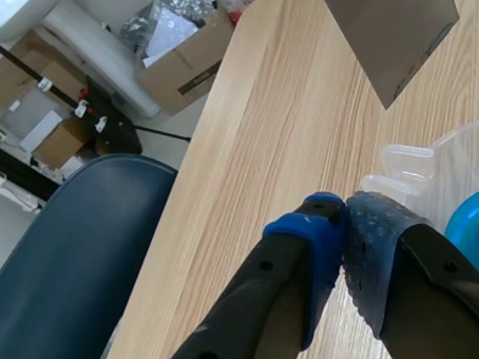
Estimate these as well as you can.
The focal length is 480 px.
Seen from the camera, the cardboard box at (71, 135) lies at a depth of 197.9 cm.
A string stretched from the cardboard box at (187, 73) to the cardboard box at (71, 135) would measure 55.1 cm.
